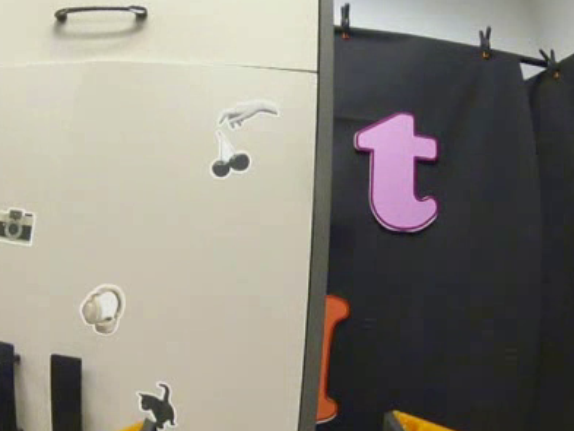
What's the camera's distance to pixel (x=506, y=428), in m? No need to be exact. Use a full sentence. Seen from the camera, pixel (x=506, y=428) lies at a depth of 0.93 meters.
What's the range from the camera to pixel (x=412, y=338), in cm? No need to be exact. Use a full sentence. Pixel (x=412, y=338) appears at a camera distance of 99 centimeters.
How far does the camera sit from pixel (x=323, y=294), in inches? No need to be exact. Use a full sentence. The camera is separated from pixel (x=323, y=294) by 20 inches.
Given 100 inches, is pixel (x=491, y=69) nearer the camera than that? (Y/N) Y
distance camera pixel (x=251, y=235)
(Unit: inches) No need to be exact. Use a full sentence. Pixel (x=251, y=235) has a depth from the camera of 20 inches.
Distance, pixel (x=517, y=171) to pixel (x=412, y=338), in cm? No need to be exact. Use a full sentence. The estimated distance from pixel (x=412, y=338) to pixel (x=517, y=171) is 56 centimeters.
